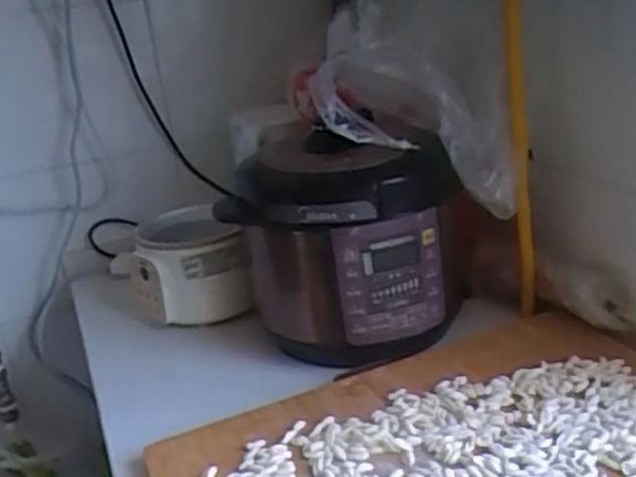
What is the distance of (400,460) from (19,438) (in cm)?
86.1

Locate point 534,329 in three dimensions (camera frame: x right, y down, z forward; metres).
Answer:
(0.267, 0.111, 0.883)

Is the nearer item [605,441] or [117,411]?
[605,441]

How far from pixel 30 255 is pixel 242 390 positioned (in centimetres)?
48.5

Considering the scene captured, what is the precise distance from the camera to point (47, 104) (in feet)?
3.820

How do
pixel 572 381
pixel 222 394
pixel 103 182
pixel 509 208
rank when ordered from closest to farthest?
pixel 572 381 < pixel 509 208 < pixel 222 394 < pixel 103 182

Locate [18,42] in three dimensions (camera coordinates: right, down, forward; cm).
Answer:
(-45.7, -30.0, 112.4)

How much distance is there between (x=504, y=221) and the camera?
888 mm

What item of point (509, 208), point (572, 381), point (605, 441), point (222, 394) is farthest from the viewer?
point (222, 394)

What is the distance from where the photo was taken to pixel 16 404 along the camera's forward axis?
129.1 centimetres

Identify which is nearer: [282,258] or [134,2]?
[282,258]

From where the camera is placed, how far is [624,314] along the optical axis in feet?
2.793

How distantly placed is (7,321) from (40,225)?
0.175m

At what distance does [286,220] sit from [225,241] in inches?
7.20

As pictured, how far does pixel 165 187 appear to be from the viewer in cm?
127.0

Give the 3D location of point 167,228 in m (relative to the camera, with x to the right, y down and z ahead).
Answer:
(-0.242, -0.015, 1.177)

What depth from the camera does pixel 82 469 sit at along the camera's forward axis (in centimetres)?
127.8

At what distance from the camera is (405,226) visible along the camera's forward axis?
77.3cm

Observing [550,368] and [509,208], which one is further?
[509,208]

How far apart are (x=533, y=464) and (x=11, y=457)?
2.883 feet

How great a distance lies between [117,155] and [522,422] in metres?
0.807

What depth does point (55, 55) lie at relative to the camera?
1143 mm

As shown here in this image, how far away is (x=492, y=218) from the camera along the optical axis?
2.890ft
